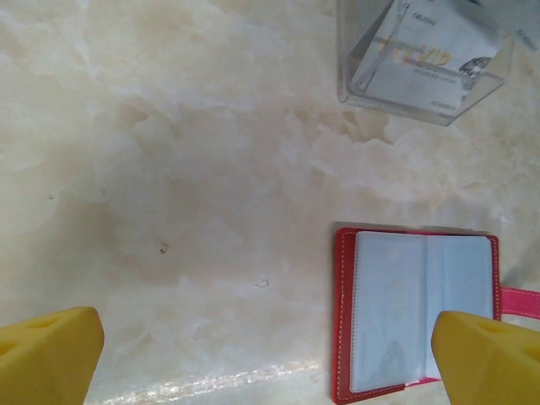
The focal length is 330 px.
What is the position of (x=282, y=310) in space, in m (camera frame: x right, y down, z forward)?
(0.010, 0.059, 0.187)

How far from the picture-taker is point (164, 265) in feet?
0.531

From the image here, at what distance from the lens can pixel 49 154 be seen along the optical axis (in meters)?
0.145

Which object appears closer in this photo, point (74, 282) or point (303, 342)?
point (74, 282)

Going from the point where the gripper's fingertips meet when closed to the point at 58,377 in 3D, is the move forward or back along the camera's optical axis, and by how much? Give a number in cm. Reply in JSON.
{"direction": "back", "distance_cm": 1.7}

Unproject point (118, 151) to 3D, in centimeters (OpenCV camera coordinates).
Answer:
(-6.9, -2.6, 15.7)

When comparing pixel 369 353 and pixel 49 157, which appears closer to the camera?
pixel 49 157

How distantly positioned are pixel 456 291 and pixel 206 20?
0.786 feet

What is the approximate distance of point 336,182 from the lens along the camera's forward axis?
209 millimetres

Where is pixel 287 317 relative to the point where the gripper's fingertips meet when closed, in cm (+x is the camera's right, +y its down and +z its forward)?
(1.2, 2.9, 9.4)

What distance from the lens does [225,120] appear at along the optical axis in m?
0.181

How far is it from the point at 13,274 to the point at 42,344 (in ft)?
0.280

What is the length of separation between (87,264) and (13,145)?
59 millimetres

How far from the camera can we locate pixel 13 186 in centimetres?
13.8

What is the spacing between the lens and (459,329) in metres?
0.082

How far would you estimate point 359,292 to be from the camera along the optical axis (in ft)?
0.656

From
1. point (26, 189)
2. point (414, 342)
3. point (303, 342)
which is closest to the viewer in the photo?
point (26, 189)

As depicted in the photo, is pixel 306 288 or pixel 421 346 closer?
pixel 306 288

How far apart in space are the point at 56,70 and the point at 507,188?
13.35 inches

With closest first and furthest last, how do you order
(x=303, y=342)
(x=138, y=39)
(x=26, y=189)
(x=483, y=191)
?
(x=26, y=189) < (x=138, y=39) < (x=303, y=342) < (x=483, y=191)

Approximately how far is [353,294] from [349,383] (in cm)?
5.3

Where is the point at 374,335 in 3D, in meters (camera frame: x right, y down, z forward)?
(0.067, 0.080, 0.202)

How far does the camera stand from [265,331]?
0.181 m

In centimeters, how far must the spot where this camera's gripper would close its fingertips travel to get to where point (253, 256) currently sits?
8.9

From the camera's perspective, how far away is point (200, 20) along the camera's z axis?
0.587 feet

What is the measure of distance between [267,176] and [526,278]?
0.261 metres

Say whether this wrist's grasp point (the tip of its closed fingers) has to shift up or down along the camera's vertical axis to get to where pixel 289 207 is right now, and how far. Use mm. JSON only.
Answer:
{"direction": "up", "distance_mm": 33}
